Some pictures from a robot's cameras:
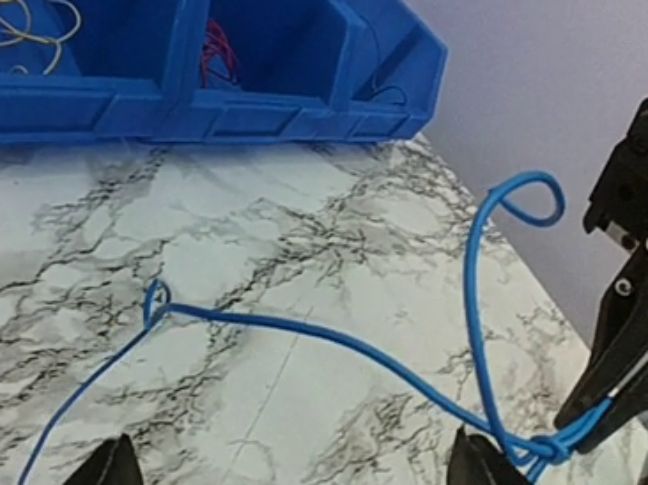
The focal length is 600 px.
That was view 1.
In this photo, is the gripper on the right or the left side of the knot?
right
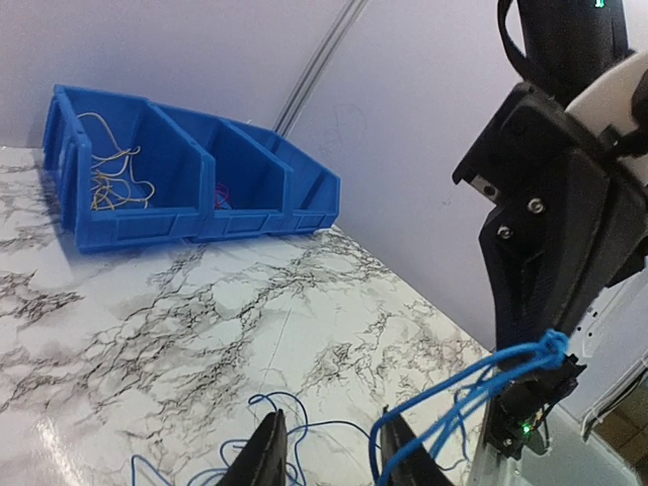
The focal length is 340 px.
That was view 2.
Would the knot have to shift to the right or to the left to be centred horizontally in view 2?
left
